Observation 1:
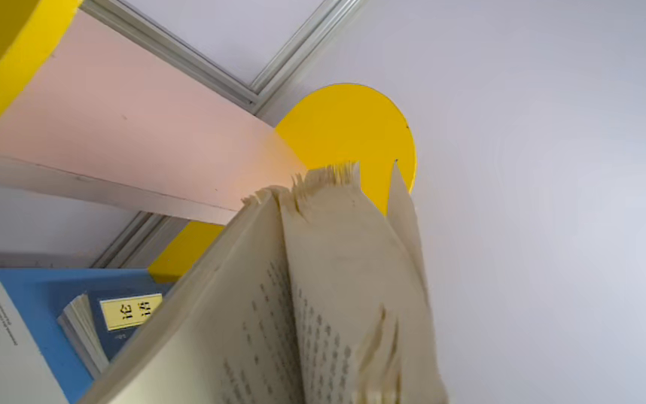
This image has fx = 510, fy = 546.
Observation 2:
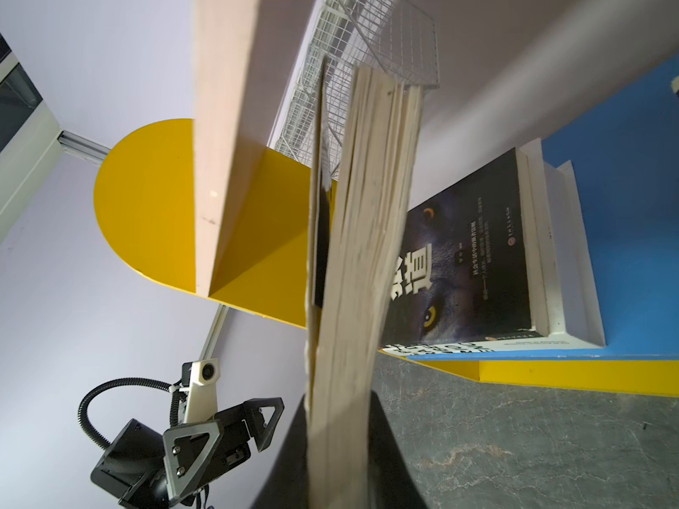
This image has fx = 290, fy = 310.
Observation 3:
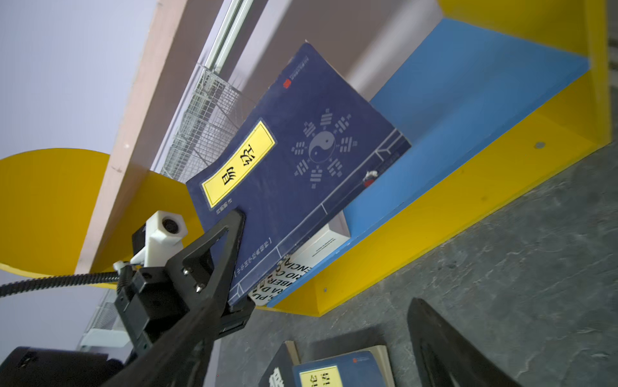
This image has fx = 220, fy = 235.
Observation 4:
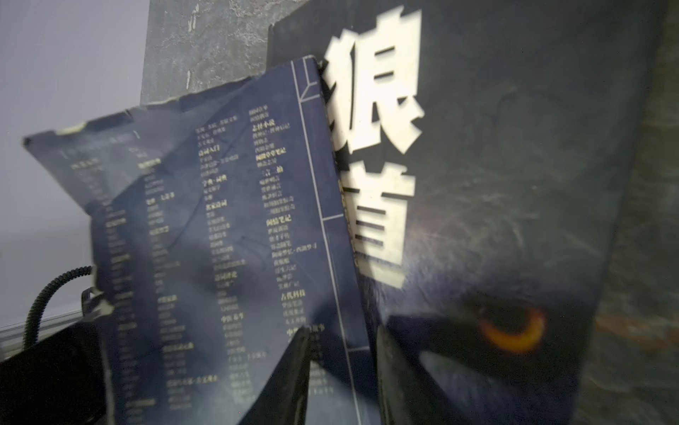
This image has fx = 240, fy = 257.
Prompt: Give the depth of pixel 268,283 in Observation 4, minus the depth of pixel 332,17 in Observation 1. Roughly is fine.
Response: -74 centimeters

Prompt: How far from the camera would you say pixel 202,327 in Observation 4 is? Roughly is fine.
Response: 10 centimeters

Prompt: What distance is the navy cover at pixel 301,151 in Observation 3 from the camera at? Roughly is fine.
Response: 18 centimeters

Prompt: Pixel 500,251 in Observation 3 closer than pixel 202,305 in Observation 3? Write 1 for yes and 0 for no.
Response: 0

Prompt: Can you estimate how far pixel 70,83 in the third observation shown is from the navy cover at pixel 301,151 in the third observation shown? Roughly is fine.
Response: 57 centimeters

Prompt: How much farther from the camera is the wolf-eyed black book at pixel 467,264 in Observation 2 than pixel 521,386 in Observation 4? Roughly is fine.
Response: 19 centimeters

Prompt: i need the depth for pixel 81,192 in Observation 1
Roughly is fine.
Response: 24 centimeters

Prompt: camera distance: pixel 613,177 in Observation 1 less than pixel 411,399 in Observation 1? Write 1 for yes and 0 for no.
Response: 0

